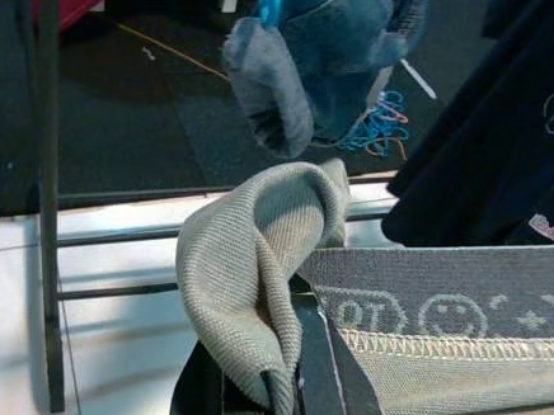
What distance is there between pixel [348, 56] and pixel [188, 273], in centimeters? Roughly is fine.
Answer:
42 centimeters.
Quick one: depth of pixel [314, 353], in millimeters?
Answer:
78 millimeters.
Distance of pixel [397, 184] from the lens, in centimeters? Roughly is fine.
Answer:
88 centimeters.
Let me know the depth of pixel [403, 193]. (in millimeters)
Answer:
868 millimeters.
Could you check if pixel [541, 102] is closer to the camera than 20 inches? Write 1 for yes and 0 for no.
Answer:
0
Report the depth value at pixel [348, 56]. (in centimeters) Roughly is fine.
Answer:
46 centimeters.
